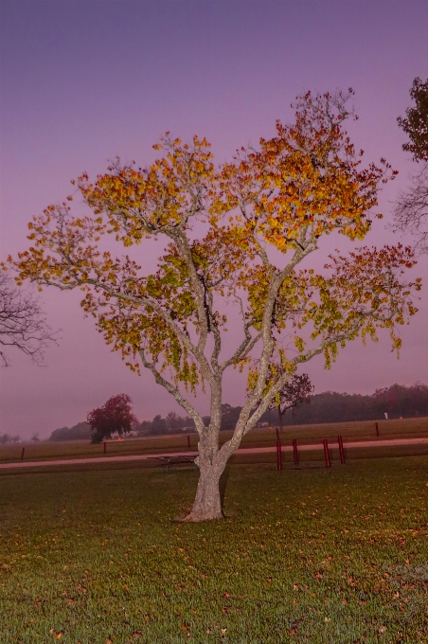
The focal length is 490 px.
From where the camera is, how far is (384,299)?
16.8 m

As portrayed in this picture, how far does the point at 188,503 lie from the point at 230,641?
1069cm

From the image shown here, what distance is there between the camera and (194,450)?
4144cm

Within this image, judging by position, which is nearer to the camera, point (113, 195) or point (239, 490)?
point (113, 195)

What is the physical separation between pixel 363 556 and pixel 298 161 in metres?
10.1

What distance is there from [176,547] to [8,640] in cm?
455

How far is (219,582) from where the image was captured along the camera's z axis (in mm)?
7703

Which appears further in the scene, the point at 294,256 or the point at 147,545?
the point at 294,256

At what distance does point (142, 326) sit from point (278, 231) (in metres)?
6.16

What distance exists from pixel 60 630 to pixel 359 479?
45.8 ft

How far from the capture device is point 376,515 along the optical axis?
11.7 meters

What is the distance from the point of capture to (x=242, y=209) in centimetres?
1438

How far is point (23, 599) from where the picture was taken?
7773 millimetres

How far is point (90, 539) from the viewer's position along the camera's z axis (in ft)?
38.6

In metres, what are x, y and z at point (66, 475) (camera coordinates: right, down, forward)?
(-8.49, 8.88, 28.02)

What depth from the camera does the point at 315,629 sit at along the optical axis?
570 centimetres

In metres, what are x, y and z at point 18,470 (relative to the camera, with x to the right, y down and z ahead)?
(-13.82, 10.47, 34.31)

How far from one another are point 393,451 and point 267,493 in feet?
50.9

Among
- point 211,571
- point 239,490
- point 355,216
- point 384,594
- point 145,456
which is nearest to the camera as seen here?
point 384,594

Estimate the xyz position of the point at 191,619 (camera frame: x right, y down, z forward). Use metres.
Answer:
(-0.29, 3.88, 6.33)

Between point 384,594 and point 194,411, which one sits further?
point 194,411

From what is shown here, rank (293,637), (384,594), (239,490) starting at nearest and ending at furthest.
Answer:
(293,637), (384,594), (239,490)

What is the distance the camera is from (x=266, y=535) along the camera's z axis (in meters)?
10.7
